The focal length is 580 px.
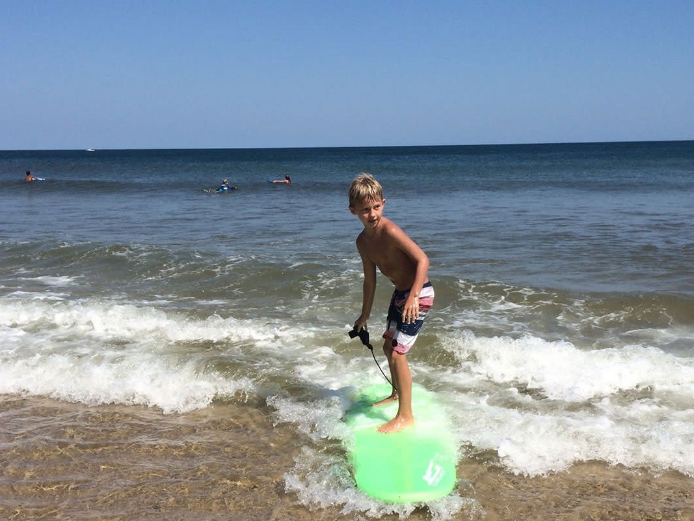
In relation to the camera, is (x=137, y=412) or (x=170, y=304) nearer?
(x=137, y=412)

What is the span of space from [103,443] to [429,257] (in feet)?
22.2

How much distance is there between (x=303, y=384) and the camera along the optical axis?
4.93 meters

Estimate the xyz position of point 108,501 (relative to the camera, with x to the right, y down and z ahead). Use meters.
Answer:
(-1.33, 1.35, 3.24)

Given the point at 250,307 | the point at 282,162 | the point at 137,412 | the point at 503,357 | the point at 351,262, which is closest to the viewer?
the point at 137,412

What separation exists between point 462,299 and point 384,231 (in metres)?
3.92

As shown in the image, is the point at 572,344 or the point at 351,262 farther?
the point at 351,262

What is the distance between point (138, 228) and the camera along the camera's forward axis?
1420 centimetres

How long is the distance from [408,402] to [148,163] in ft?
213

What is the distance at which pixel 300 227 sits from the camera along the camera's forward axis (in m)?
14.3

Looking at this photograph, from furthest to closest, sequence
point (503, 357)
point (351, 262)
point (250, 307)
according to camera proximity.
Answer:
point (351, 262) → point (250, 307) → point (503, 357)

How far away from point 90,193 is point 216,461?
86.5 ft

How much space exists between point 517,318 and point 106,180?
33.8 m

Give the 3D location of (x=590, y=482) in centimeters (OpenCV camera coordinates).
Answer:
(142, 130, 344)

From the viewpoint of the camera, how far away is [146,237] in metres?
12.7

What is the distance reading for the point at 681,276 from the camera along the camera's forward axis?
326 inches

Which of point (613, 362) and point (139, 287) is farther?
point (139, 287)

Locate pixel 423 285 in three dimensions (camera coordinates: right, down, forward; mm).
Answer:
(504, 165, 3846)

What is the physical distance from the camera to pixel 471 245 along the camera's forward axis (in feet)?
35.7

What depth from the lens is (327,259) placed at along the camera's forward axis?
32.4 ft

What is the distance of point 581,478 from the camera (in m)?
3.48

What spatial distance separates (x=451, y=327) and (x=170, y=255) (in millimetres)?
5924

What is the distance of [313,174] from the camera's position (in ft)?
139
